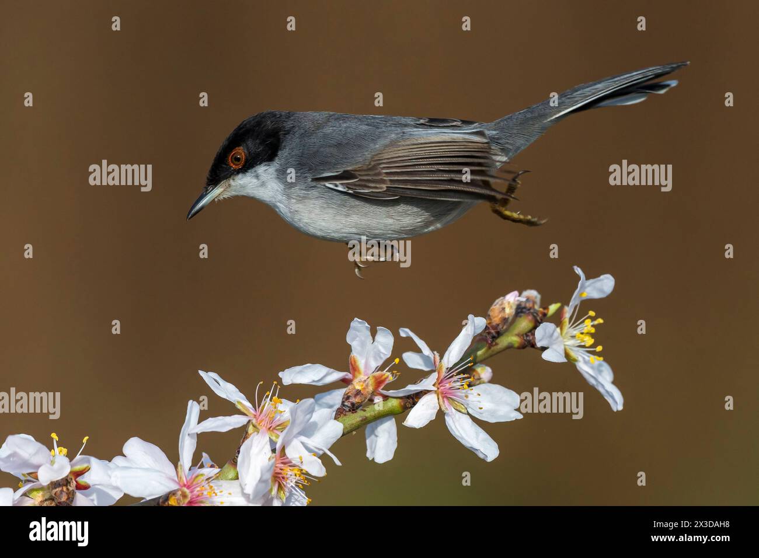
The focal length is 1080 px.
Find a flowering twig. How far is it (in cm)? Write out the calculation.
Position in the image: (483, 346)
Endpoints: (219, 477), (556, 303)
Size in pixels = √((556 - 219)² + (477 - 303)²) = 379 px
Real size ≈ 8.0 cm
Distance = focal length · real size / size in pixels = 1080 · 8.0 / 379 = 22.8 cm
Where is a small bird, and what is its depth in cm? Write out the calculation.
Position in the image: (396, 161)
Endpoints: (195, 202), (673, 85)
Size in pixels = √((673 - 195)² + (202 - 85)²) = 492 px
Real size ≈ 13.5 cm
Distance = focal length · real size / size in pixels = 1080 · 13.5 / 492 = 29.6 cm
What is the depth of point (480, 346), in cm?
22.5
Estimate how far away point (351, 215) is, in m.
0.295
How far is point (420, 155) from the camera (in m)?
0.294
